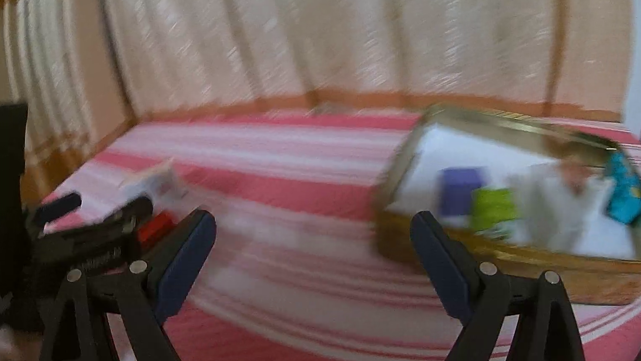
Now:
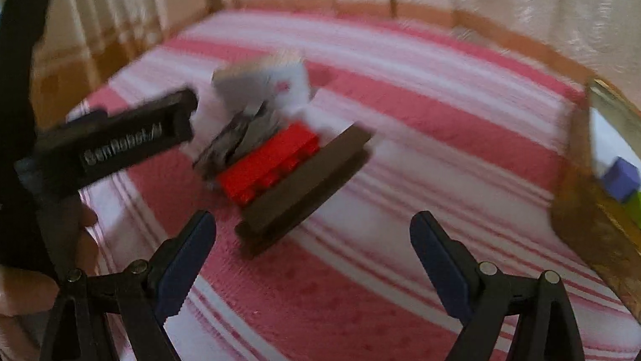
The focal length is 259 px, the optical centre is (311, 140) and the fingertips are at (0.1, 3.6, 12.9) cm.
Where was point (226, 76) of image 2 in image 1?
[129, 184]
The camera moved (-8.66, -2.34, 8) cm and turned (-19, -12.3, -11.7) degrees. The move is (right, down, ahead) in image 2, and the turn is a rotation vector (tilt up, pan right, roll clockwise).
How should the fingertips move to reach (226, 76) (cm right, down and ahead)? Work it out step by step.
Match in image 1: (129, 184)
Lens distortion: too large to triangulate
Estimated depth ~ 19.3 cm
Right of the camera ~ -6.8 cm
Down from the camera ~ -5.1 cm
Offset = (right, down, depth) - fingertips = (-6.8, -5.1, 19.3) - (0.1, 3.6, 12.9) = (-6.9, -8.7, 6.4) cm
Between the fingers? no
